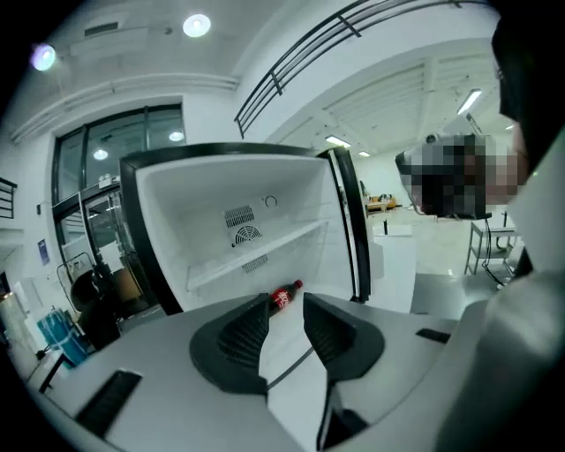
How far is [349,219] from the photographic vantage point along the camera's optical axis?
0.37 m

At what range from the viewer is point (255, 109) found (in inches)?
101.48

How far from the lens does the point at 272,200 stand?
482 millimetres

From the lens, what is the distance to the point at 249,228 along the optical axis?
433mm

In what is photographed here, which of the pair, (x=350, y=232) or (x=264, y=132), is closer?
(x=350, y=232)

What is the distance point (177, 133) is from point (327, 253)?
14.886ft

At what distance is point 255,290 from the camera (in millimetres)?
437

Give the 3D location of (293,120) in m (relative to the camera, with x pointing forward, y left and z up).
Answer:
(2.028, -0.167, 1.960)

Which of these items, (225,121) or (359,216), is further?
(225,121)

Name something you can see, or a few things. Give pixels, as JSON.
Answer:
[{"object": "bottle", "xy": [284, 297]}]

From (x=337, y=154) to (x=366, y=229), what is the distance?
0.23 meters

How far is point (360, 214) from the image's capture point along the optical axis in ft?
1.14

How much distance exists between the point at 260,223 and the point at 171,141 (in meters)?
4.19

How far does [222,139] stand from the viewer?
303.3 centimetres

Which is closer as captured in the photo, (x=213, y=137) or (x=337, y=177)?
(x=337, y=177)

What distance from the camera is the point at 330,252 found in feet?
1.44

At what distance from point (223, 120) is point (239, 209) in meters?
4.27

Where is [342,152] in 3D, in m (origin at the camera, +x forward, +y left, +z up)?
(0.319, -0.161, 0.209)
